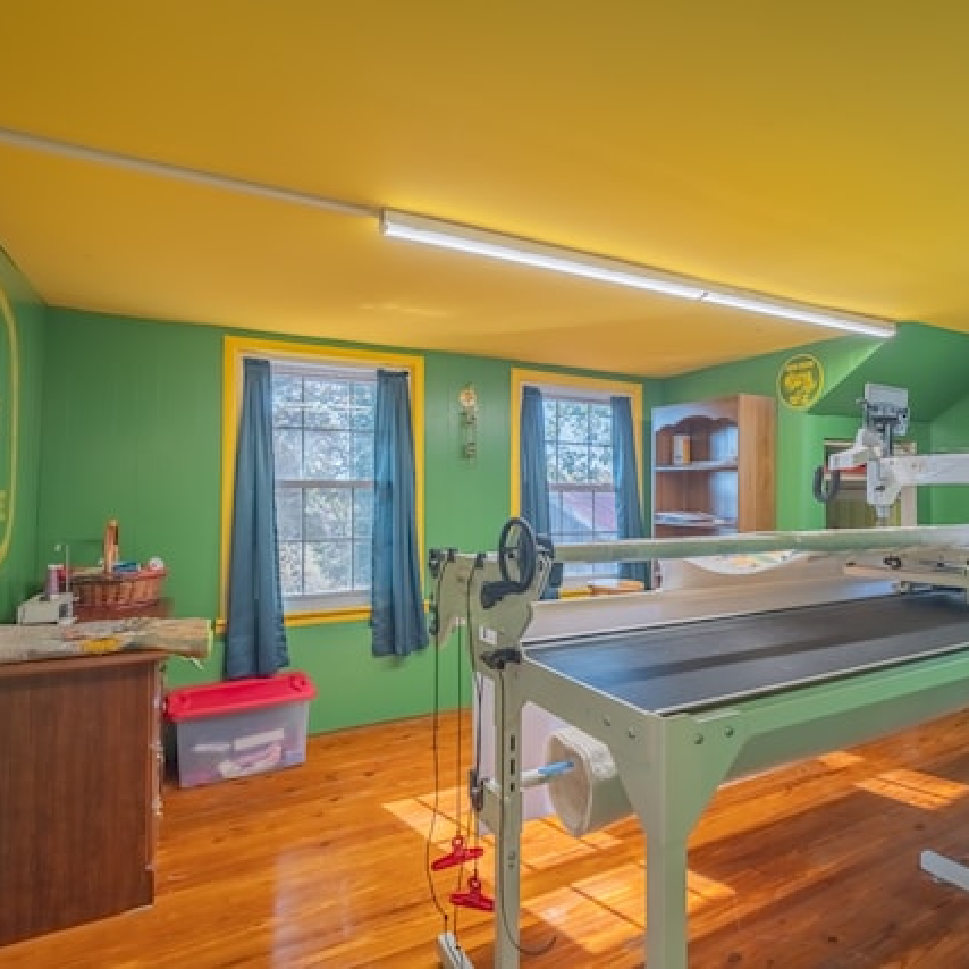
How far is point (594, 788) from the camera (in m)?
1.639
